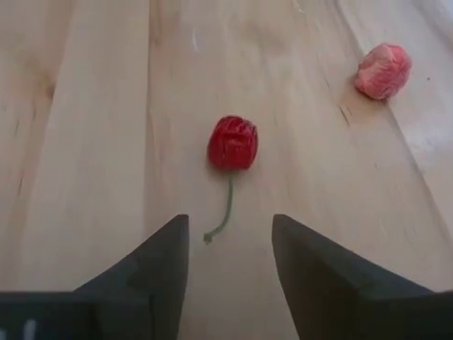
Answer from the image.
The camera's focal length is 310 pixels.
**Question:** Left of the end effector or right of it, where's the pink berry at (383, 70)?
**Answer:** right

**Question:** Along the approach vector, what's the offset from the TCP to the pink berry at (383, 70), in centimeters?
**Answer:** 7.9

